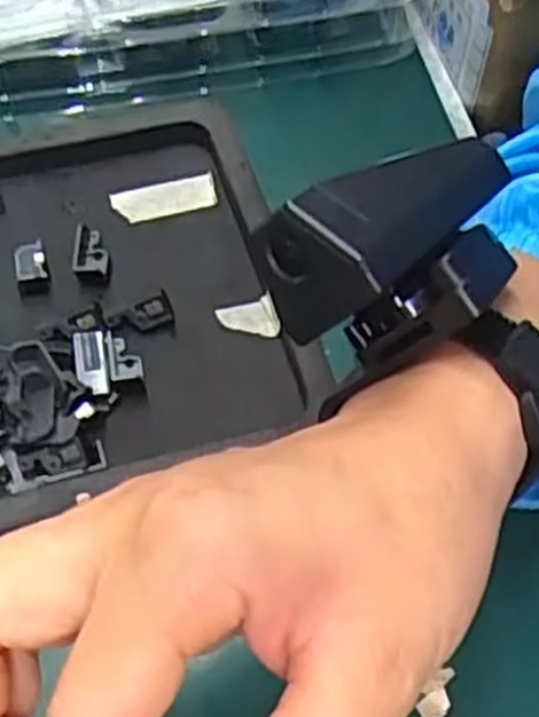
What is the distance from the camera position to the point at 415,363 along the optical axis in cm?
21.7

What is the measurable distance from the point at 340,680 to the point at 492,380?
8.5cm

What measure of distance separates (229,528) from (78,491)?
0.12 meters

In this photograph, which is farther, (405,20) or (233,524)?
(405,20)

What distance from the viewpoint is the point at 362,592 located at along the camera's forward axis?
6.42 inches

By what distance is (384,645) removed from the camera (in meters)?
0.16

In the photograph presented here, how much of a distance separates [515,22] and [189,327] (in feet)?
0.55

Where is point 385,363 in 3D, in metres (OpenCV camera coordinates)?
(0.029, 0.002, 0.217)

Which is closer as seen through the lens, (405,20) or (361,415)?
(361,415)

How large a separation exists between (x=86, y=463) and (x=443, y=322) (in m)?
0.12

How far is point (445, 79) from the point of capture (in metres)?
0.40

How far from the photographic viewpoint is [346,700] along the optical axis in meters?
0.15

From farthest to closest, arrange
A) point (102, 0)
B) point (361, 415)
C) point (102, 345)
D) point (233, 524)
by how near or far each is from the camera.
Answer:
point (102, 0) > point (102, 345) > point (361, 415) > point (233, 524)

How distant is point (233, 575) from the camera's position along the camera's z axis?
0.15 metres

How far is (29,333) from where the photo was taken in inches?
11.95

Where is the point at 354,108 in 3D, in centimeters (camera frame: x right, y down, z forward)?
(3.9, -11.1, 40.9)

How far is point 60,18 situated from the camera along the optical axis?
1.163 ft

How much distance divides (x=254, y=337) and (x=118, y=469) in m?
0.07

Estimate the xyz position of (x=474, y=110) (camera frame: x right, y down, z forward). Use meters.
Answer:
(0.089, -0.107, 0.392)

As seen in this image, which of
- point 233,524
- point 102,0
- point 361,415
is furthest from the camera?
point 102,0

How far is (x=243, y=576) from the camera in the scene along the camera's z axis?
0.15m

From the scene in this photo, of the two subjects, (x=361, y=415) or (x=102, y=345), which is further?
(x=102, y=345)

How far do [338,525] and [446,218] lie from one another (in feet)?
0.27
